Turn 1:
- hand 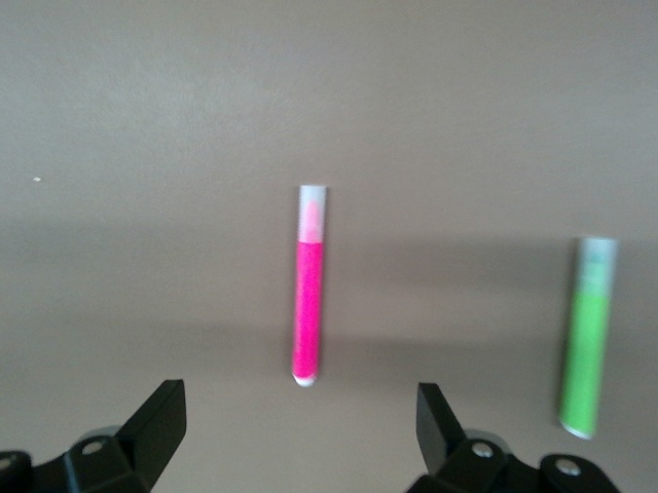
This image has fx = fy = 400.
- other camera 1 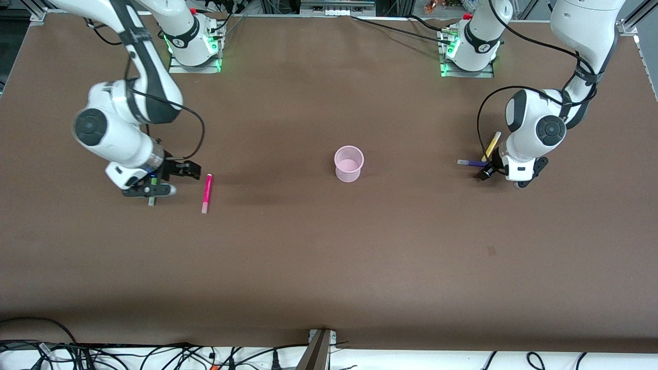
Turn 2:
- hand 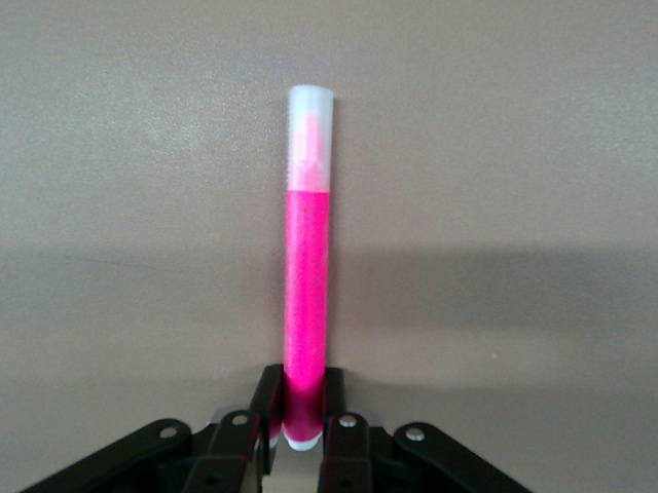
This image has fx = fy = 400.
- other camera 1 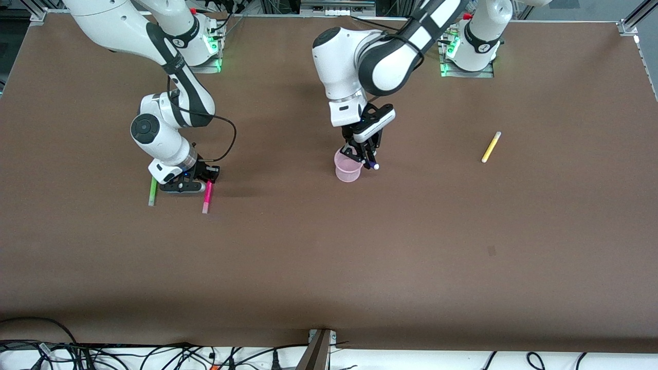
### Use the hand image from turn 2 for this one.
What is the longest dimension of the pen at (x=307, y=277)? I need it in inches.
5.1

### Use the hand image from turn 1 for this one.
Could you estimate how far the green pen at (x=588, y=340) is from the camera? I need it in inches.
9.8

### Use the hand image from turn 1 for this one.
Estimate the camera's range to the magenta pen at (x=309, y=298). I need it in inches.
10.2

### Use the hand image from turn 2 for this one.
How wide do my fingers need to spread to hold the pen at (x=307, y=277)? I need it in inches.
0.6

